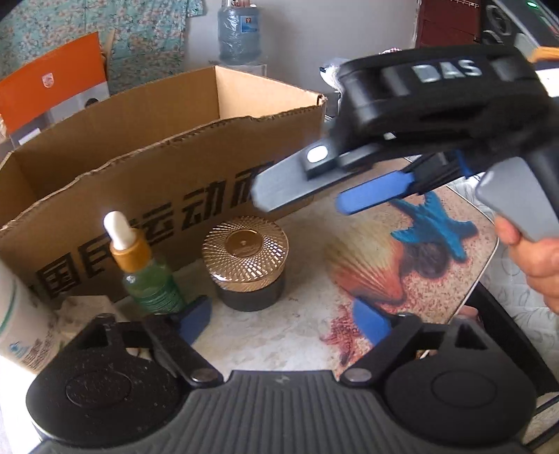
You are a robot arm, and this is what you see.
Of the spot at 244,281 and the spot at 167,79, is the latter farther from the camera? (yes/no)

yes

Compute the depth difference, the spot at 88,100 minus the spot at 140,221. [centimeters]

51.4

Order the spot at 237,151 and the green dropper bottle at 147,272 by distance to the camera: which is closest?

green dropper bottle at 147,272

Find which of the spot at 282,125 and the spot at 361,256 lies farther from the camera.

spot at 361,256

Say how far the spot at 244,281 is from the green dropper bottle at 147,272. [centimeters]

6.0

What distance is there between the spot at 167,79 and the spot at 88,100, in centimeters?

76.0

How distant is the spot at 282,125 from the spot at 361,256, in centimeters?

13.2

